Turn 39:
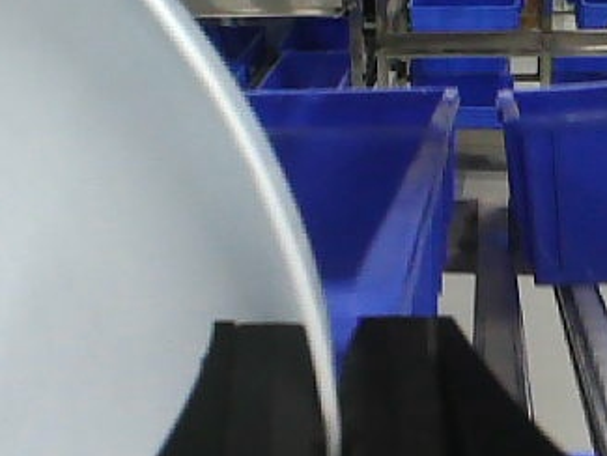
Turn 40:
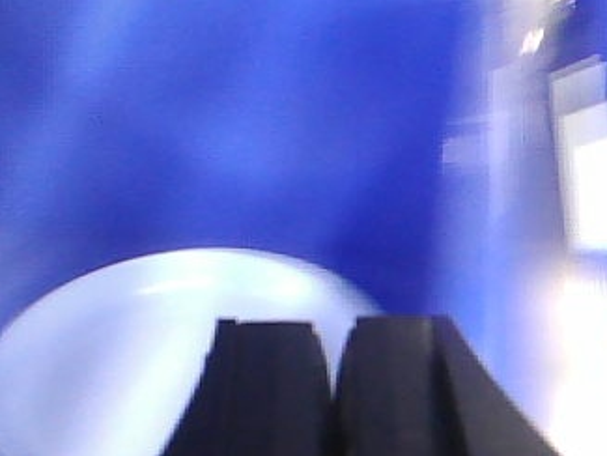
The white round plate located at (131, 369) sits 0.478 m from the camera.
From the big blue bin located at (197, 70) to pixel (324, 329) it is 0.162 m.
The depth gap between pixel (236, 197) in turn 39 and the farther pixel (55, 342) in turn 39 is 0.024 m.
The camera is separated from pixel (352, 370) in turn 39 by 0.110 m.
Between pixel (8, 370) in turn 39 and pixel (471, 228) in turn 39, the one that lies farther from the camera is pixel (471, 228) in turn 39.
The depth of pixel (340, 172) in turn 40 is 0.542 m.
